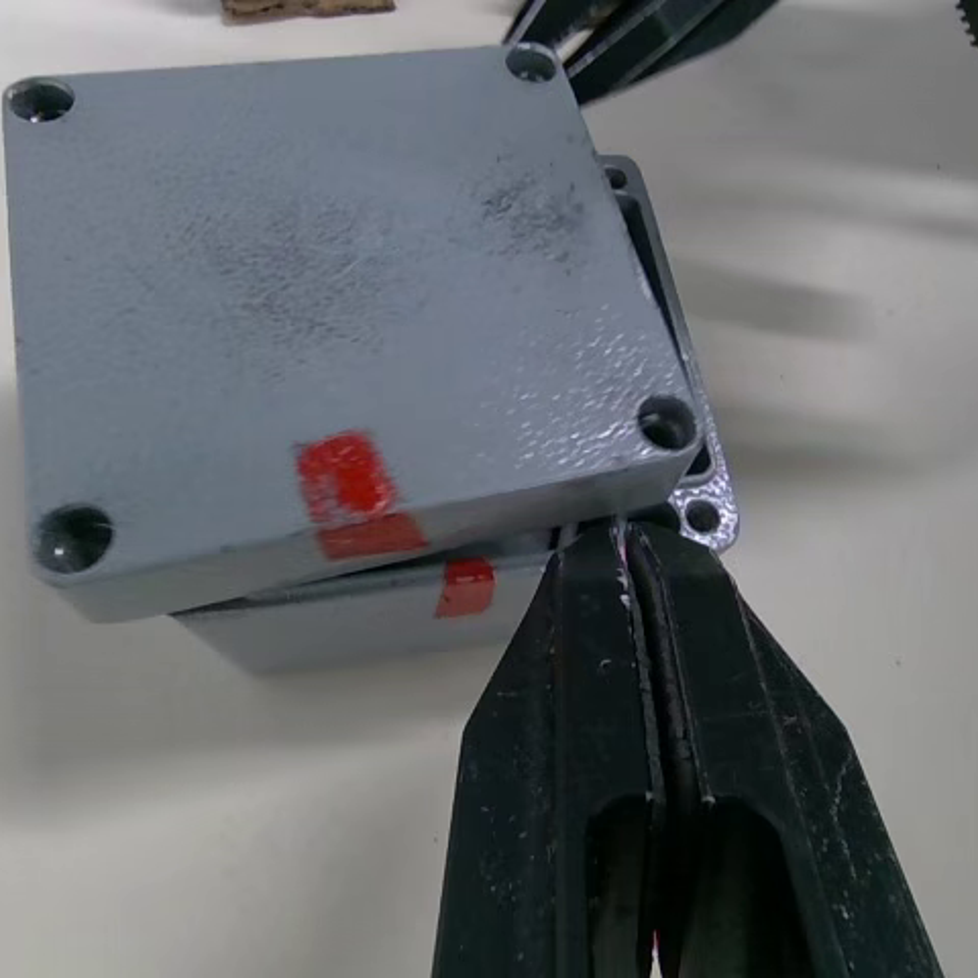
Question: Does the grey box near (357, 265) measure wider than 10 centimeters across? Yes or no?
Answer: No

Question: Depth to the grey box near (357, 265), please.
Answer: ~9.9 centimeters

